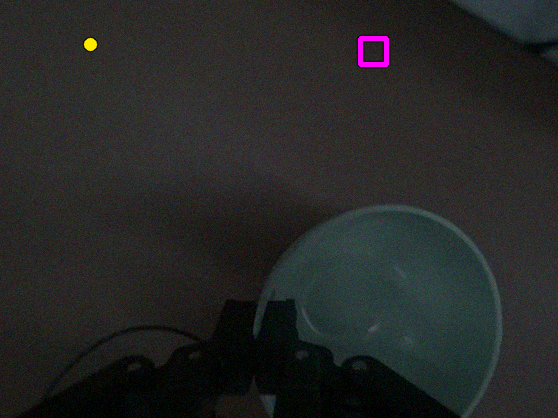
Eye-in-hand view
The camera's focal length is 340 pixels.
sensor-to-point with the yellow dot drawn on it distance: 210 mm
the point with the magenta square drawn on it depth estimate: 230 mm
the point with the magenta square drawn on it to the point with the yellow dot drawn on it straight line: 184 mm
